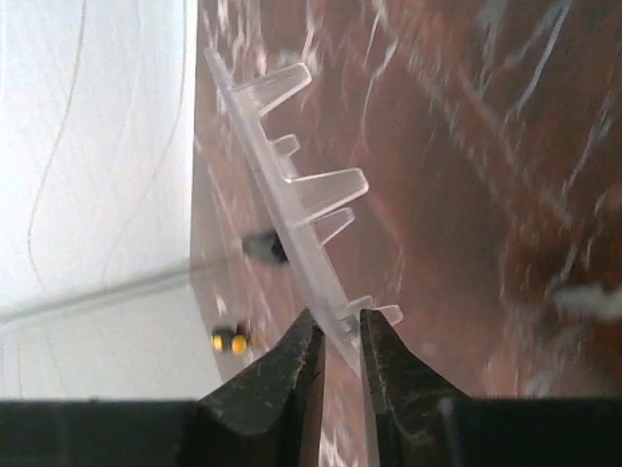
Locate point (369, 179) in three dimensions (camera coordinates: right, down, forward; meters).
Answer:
(0.021, -0.018, 0.181)

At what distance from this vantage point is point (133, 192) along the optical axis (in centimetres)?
62.6

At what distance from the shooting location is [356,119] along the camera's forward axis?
0.181 meters

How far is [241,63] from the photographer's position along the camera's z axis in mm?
291

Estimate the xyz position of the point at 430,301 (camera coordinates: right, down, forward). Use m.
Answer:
(0.038, 0.022, 0.163)

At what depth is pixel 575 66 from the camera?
94mm

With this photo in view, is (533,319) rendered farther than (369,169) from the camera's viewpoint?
No

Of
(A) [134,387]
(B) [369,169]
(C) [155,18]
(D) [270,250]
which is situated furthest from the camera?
(A) [134,387]

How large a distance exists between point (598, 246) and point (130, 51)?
1.326 ft

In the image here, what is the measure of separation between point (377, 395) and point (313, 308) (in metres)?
0.053

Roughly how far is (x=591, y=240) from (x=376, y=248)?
95mm

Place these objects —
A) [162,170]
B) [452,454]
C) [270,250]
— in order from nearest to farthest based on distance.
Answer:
[452,454] < [270,250] < [162,170]

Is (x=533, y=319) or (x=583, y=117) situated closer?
(x=583, y=117)

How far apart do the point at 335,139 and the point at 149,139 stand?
1.267 ft

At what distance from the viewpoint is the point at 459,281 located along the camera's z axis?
0.478ft

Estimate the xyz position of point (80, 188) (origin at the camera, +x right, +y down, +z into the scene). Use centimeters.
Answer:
(-24.7, -4.8, 58.4)

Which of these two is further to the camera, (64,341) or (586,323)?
(64,341)

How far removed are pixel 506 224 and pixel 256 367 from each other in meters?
0.067

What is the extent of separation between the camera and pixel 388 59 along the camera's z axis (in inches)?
6.03

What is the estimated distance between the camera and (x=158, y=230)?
0.748 meters

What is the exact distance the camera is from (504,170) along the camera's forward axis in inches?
4.65

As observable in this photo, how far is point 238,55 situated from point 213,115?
0.375ft

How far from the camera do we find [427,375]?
91mm
